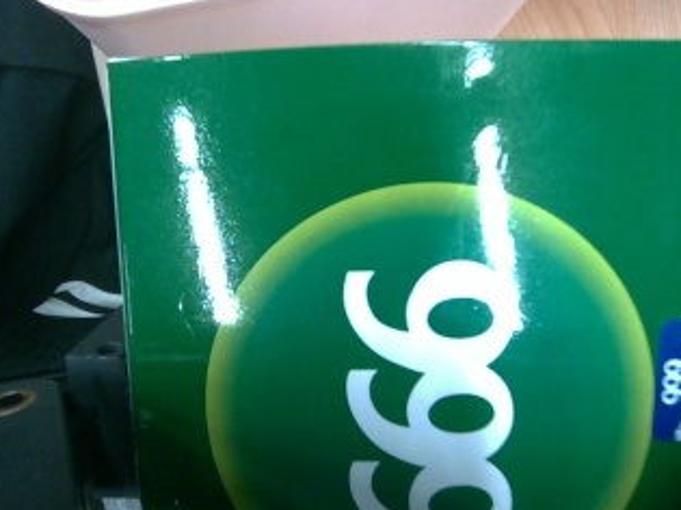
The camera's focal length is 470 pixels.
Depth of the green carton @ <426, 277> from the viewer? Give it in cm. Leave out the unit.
6.1

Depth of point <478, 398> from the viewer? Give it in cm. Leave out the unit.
6.3

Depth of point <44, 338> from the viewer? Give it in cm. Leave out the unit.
38.7

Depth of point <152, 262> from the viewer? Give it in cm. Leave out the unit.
6.3

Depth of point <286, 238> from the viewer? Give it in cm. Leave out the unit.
6.1

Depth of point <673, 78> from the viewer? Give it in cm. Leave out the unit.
5.7

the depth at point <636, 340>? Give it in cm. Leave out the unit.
6.2

